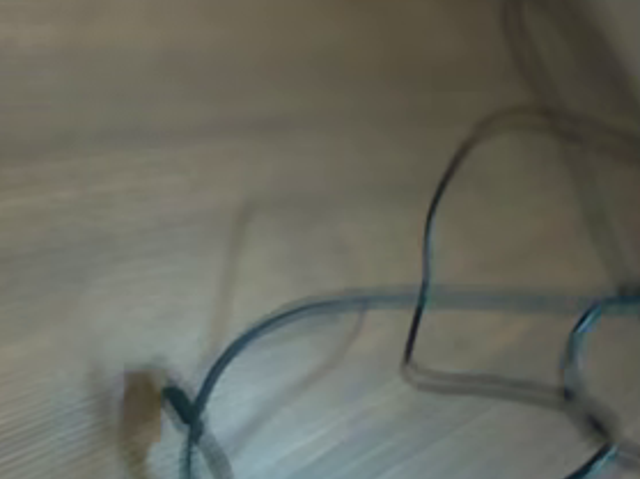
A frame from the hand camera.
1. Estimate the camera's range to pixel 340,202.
I'd say 40.3 centimeters.
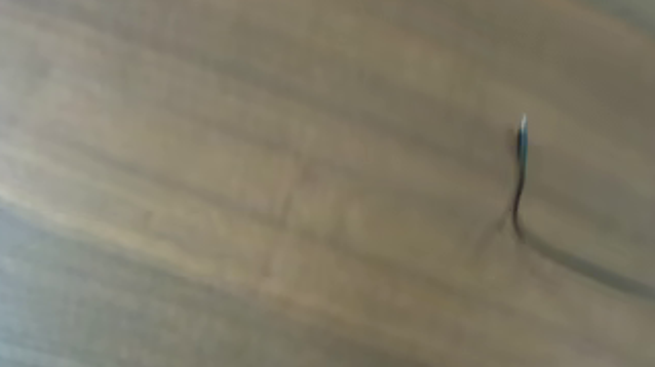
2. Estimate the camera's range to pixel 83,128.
I'd say 40.6 centimeters.
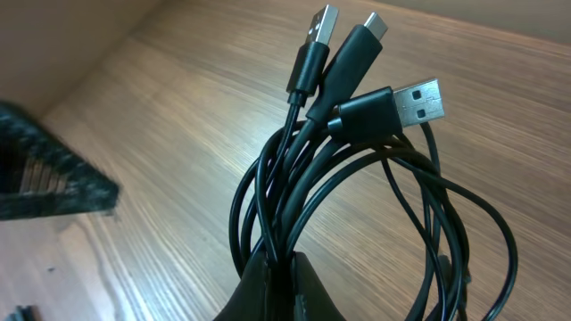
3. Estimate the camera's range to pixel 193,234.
I'd say 40.6 centimeters.
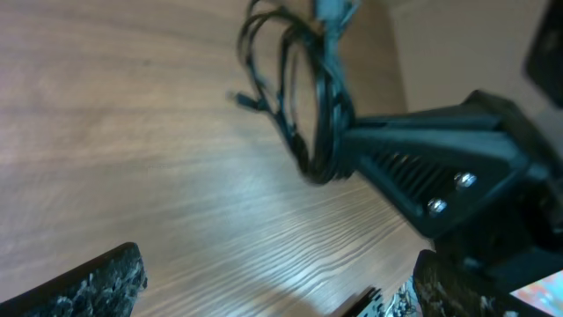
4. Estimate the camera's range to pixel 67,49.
I'd say 29.0 centimeters.
